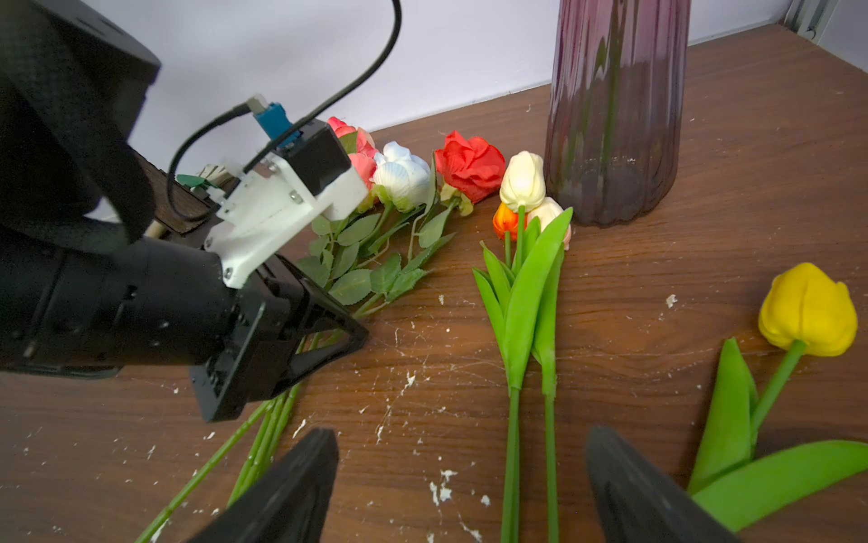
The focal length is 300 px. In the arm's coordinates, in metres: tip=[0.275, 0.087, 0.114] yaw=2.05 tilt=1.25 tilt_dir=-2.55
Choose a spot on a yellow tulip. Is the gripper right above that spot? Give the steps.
Yellow tulip: pixel (803, 317)
Going straight down, the gripper lands at: (510, 504)
Error right in the image ≈ 0.161 m
Error up in the image ≈ 0.065 m
Image right, in the arm's axes = (cos(yaw), sin(yaw)) = (cos(2.05), sin(2.05)) = (-0.461, 0.887)
Image up, in the arm's axes = (-sin(yaw), cos(yaw)) = (-0.887, -0.461)
Move = error right · image right + error up · image up = 0.161 · (-0.461, 0.887) + 0.065 · (-0.887, -0.461) = (-0.132, 0.113) m
New position = tip + move = (0.275, 0.087) + (-0.132, 0.113) = (0.143, 0.200) m
Length of the move = √((-0.132)² + 0.113²) = 0.174 m
Lined up (within 0.02 m)? 0.174 ≥ 0.02, so no
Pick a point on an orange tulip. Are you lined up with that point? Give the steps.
Orange tulip: pixel (504, 221)
Going straight down, the gripper lands at: (510, 504)
Error right in the image ≈ 0.023 m
Error up in the image ≈ 0.186 m
Image right, in the arm's axes = (cos(yaw), sin(yaw)) = (cos(2.05), sin(2.05)) = (-0.461, 0.887)
Image up, in the arm's axes = (-sin(yaw), cos(yaw)) = (-0.887, -0.461)
Move = error right · image right + error up · image up = 0.023 · (-0.461, 0.887) + 0.186 · (-0.887, -0.461) = (-0.176, -0.065) m
New position = tip + move = (0.275, 0.087) + (-0.176, -0.065) = (0.099, 0.022) m
Length of the move = √((-0.176)² + (-0.065)²) = 0.188 m
Lined up (within 0.02 m)? 0.188 ≥ 0.02, so no
